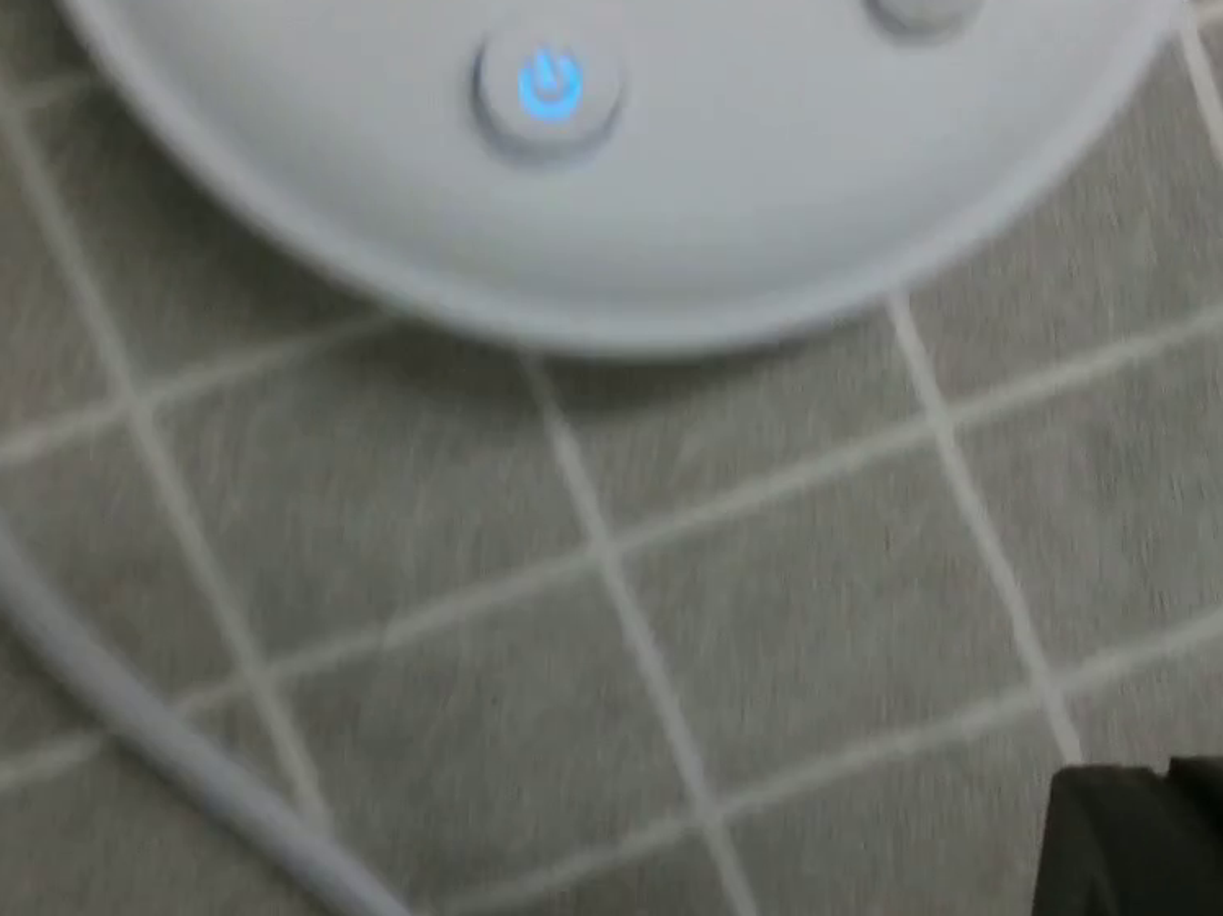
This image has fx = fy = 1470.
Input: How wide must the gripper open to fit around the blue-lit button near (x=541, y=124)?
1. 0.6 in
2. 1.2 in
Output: 1. 0.6 in
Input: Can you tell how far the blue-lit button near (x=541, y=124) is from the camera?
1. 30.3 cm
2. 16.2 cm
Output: 2. 16.2 cm
